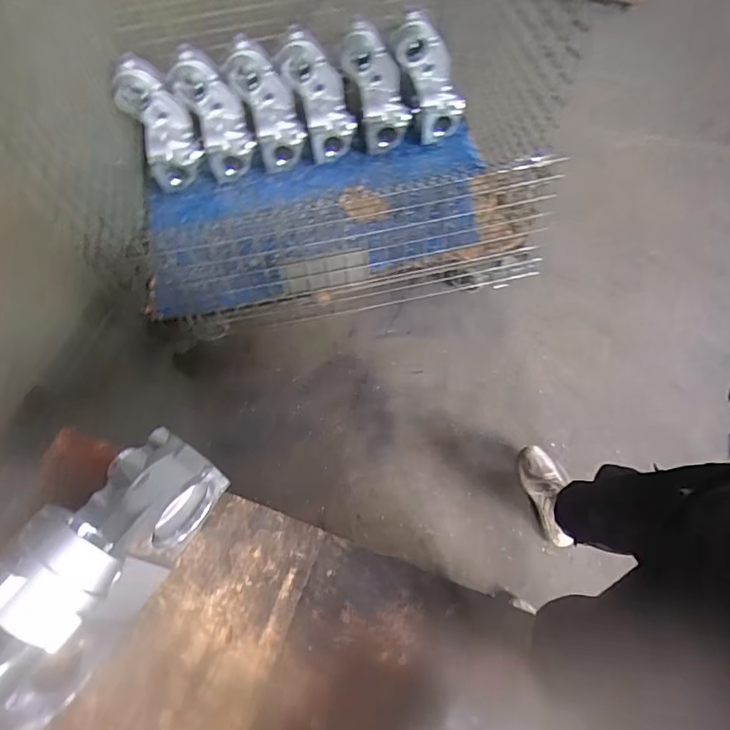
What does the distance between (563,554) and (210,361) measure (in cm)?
120.8

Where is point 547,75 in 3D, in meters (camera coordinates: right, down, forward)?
(0.385, -0.611, 1.049)

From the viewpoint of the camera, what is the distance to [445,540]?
1400mm

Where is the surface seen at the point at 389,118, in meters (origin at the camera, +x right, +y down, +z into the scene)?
(0.079, -0.809, 1.633)

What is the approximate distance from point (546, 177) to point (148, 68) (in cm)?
135.4

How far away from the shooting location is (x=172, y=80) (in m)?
1.68

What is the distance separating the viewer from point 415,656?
818mm

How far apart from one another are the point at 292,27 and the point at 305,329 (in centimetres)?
96.9

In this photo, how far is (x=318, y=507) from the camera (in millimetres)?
1434

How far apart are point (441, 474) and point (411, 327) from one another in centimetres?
46.0

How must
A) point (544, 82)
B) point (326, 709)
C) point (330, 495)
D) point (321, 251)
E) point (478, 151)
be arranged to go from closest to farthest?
1. point (326, 709)
2. point (544, 82)
3. point (321, 251)
4. point (330, 495)
5. point (478, 151)

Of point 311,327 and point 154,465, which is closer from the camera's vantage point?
point 154,465

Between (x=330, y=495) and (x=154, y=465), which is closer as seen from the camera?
(x=154, y=465)

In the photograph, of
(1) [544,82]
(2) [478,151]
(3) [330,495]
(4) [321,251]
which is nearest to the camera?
(1) [544,82]

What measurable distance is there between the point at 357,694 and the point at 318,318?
953 mm

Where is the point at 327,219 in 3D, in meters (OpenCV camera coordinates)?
(-0.094, -0.361, 1.236)

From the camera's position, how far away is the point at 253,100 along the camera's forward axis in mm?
1708

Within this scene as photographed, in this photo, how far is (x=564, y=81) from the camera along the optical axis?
3.486ft

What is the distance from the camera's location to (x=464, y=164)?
164.2cm

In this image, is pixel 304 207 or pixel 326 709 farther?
pixel 304 207

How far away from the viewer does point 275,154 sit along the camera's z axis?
65.83 inches

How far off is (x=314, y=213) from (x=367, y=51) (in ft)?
2.44

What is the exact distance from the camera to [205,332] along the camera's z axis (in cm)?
149.8
